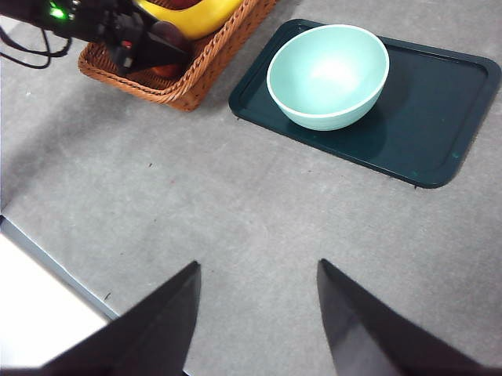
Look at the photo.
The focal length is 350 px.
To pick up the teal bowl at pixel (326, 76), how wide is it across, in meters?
Somewhere near 0.12 m.

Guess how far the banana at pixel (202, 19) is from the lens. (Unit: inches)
That's 19 in.

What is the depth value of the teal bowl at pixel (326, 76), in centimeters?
It's 41 cm away.

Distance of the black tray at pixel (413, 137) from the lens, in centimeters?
The depth is 36 cm.

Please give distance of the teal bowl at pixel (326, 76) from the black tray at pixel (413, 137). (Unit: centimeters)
~12 cm

